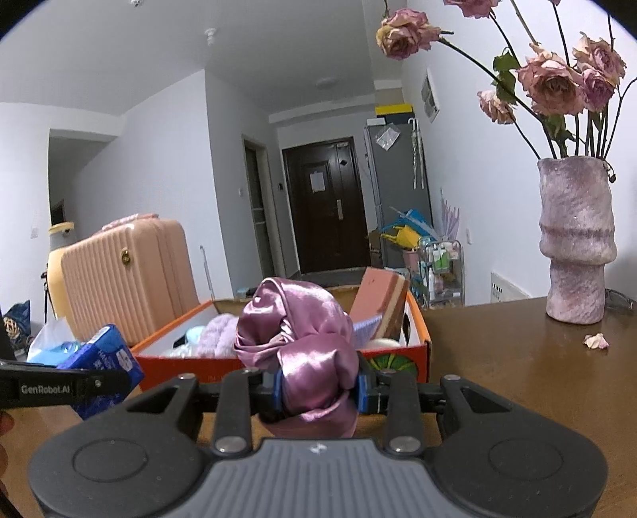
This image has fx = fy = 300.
Which has more distance from the camera: pixel <311, 101> or pixel <228, 291>?
=> pixel <311, 101>
How much distance separates the camera from pixel <211, 89>?
=> 249cm
What is the depth value of pixel <412, 215>?
=> 244cm
What distance separates pixel <560, 289> from the camera?
=> 34cm
How far into the scene is pixel <160, 129>, counting from the camera?
=> 256cm
what's the real distance pixel <211, 89> to pixel <160, 129>
=> 71cm
Let me know whether pixel <234, 202> is farther from the camera than 200cm.
=> yes
